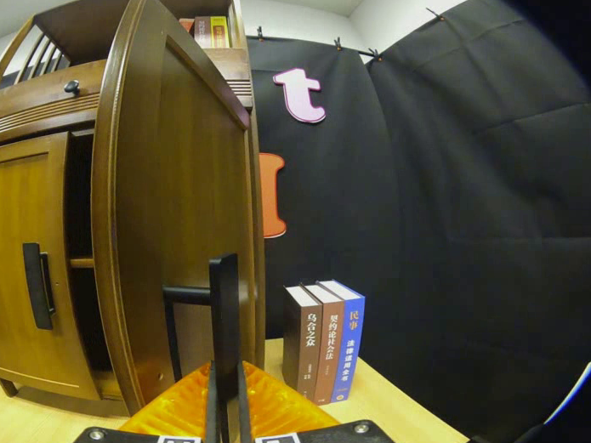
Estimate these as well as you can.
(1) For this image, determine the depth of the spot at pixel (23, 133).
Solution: approximately 25.2 cm
